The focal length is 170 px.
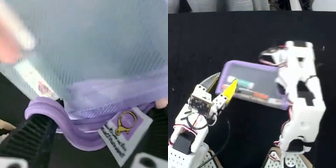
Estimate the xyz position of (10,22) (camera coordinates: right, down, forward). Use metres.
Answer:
(-0.070, -0.058, 0.163)

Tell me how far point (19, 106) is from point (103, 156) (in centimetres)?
15.8

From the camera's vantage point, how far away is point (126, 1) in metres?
0.13

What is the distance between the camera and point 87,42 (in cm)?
15.3

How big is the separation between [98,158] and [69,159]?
0.199ft

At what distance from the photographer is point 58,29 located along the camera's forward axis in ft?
0.50

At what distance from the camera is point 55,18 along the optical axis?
147 millimetres

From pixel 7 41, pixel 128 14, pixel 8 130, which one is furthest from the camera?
pixel 8 130

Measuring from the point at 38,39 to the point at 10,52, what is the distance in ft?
0.17

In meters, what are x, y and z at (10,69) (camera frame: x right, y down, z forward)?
(-0.091, -0.018, 0.213)

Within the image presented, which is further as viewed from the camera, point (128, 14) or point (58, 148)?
point (58, 148)

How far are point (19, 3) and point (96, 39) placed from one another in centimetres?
7.2

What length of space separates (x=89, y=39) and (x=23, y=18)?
6.3 centimetres

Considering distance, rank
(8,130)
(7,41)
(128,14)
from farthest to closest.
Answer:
(8,130)
(7,41)
(128,14)

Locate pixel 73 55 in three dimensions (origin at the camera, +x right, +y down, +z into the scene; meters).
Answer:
(-0.010, -0.027, 0.164)

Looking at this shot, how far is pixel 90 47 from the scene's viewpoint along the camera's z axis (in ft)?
0.51

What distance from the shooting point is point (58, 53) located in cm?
16.8

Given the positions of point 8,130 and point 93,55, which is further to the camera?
point 8,130

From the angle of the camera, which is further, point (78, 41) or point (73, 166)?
point (73, 166)

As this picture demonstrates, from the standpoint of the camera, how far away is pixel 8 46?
192 mm

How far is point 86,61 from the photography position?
165mm

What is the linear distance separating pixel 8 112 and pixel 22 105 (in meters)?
0.04

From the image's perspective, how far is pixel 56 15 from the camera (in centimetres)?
14.6
